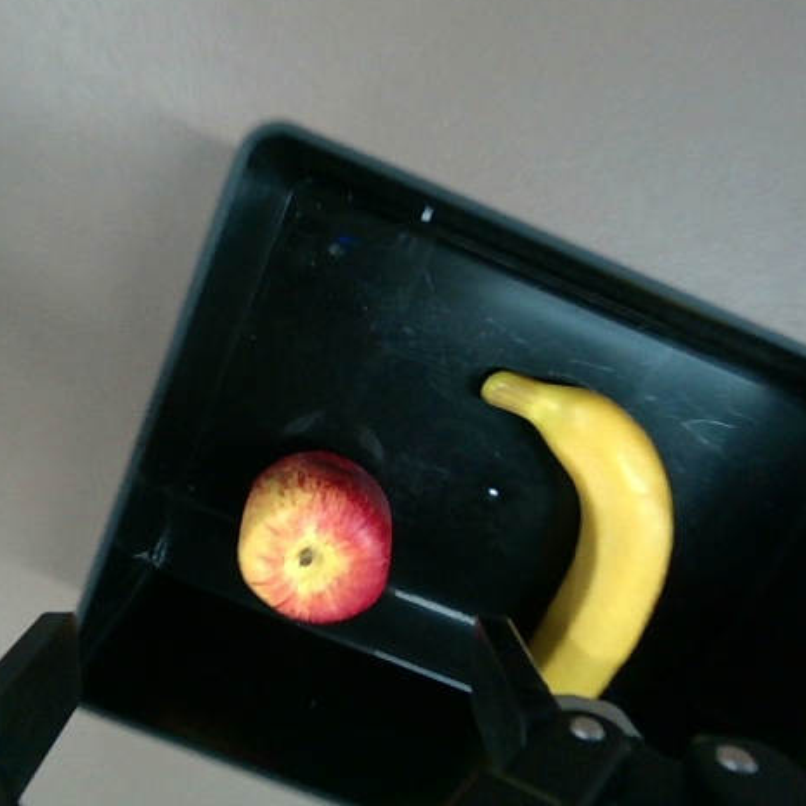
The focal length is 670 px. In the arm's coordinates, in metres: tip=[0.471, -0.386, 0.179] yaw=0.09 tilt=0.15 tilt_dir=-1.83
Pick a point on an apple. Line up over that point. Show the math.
Apple: at (318, 524)
Spot straight below the gripper: (309, 471)
Error right in the image ≈ 0.004 m
Error up in the image ≈ -0.017 m
Image right, in the arm's axes = (cos(yaw), sin(yaw)) = (cos(0.09), sin(0.09)) = (0.996, 0.090)
Image up, in the arm's axes = (-sin(yaw), cos(yaw)) = (-0.090, 0.996)
Move = error right · image right + error up · image up = 0.004 · (0.996, 0.090) + (-0.017) · (-0.090, 0.996) = (0.006, -0.017) m
Target = tip + move = (0.471, -0.386) + (0.006, -0.017) = (0.477, -0.403) m
Length of the move = √(0.006² + (-0.017)²) = 0.018 m
Lined up to begin with (within 0.02 m)? 0.018 < 0.02, so yes
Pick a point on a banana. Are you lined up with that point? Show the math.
Banana: at (598, 614)
Spot straight below the gripper: (309, 471)
Error right in the image ≈ 0.136 m
Error up in the image ≈ -0.076 m
Image right, in the arm's axes = (cos(yaw), sin(yaw)) = (cos(0.09), sin(0.09)) = (0.996, 0.090)
Image up, in the arm's axes = (-sin(yaw), cos(yaw)) = (-0.090, 0.996)
Move = error right · image right + error up · image up = 0.136 · (0.996, 0.090) + (-0.076) · (-0.090, 0.996) = (0.142, -0.063) m
Target = tip + move = (0.471, -0.386) + (0.142, -0.063) = (0.613, -0.449) m
Length of the move = √(0.142² + (-0.063)²) = 0.155 m
Lined up (within 0.02 m)? 0.155 ≥ 0.02, so no
